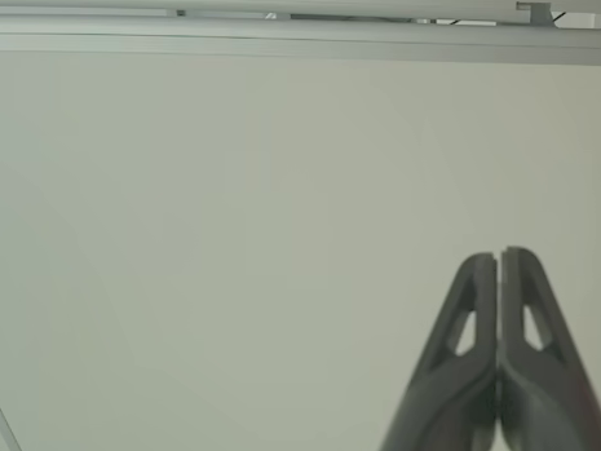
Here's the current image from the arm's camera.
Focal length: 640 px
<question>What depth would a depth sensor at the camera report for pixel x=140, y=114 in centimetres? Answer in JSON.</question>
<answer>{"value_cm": 77.8}</answer>
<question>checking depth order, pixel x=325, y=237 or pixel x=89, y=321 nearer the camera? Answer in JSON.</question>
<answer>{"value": "pixel x=325, y=237"}</answer>
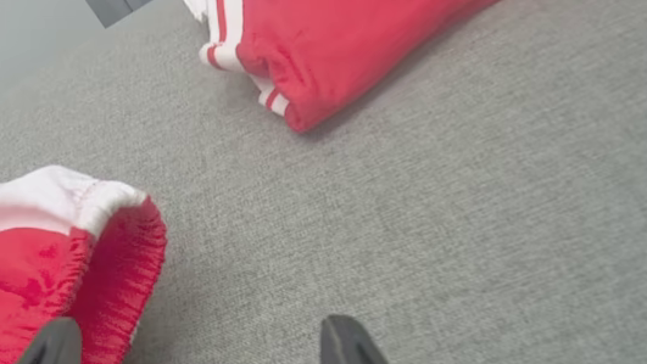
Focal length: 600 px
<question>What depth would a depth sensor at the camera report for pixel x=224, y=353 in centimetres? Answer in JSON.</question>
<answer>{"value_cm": 16.3}</answer>
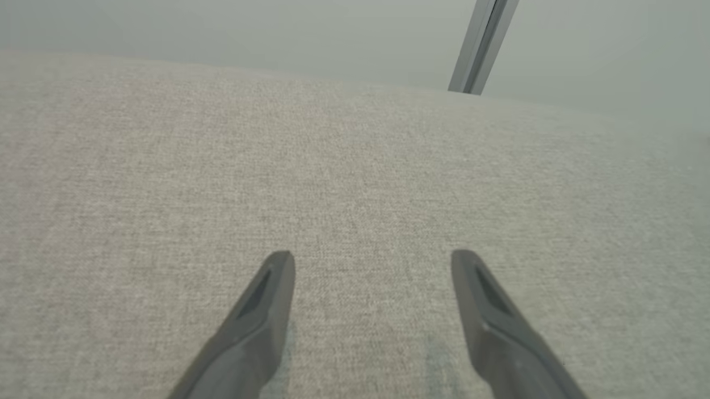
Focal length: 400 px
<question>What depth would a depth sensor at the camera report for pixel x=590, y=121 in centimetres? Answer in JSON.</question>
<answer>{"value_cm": 31.7}</answer>
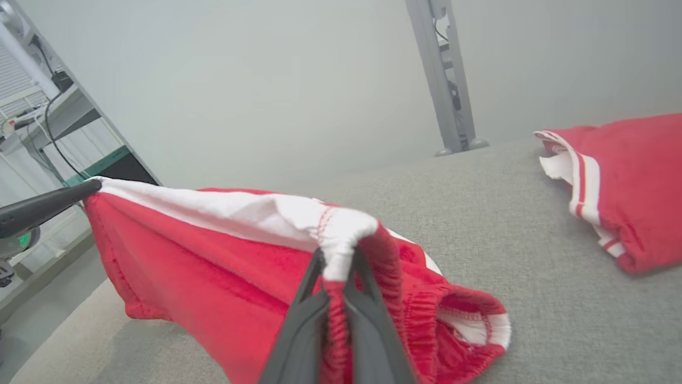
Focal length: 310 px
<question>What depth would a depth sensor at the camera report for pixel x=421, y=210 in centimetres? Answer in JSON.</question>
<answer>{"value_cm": 31.7}</answer>
